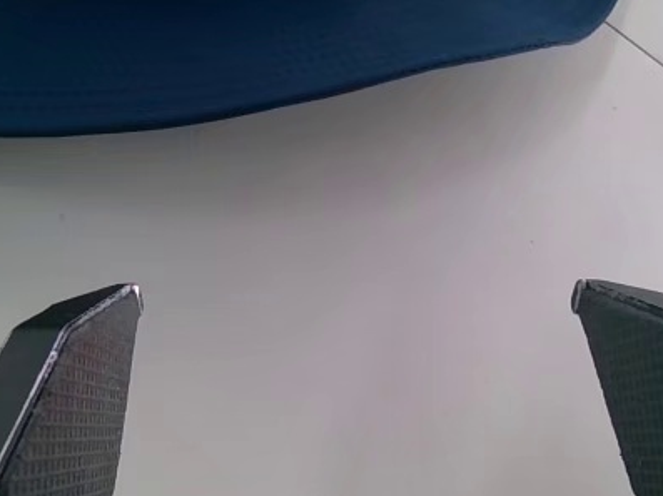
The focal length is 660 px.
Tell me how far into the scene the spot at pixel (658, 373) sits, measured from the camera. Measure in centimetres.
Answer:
In camera coordinates, the spot at pixel (658, 373) has a depth of 8.2 centimetres.
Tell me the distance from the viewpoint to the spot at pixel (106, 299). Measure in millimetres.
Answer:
Relative to the camera, the spot at pixel (106, 299) sits at a depth of 83 millimetres.
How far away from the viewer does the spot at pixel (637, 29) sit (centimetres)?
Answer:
Seen from the camera, the spot at pixel (637, 29) lies at a depth of 34.2 centimetres.
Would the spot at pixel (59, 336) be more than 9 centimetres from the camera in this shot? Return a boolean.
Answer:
False
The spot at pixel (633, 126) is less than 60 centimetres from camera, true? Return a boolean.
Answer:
True
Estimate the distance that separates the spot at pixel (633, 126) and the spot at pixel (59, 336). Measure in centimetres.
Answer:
The direct distance between the spot at pixel (633, 126) and the spot at pixel (59, 336) works out to 30.5 centimetres.
